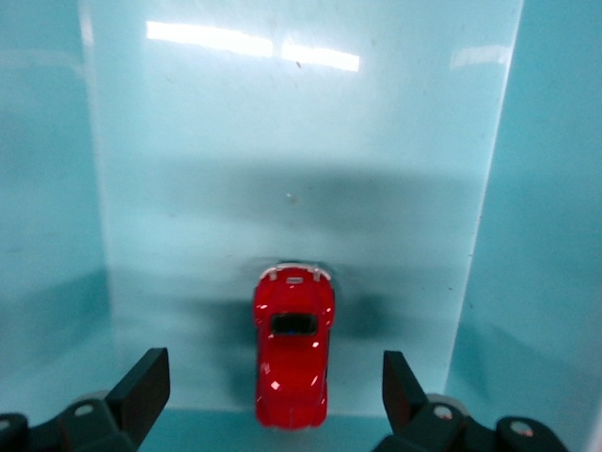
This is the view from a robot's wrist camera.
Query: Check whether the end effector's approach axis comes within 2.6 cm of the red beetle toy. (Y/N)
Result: Y.
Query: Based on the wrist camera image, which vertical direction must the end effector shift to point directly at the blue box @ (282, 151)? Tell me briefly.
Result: Up, in its own frame.
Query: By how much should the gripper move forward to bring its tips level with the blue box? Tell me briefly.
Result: Still 4.6 cm.
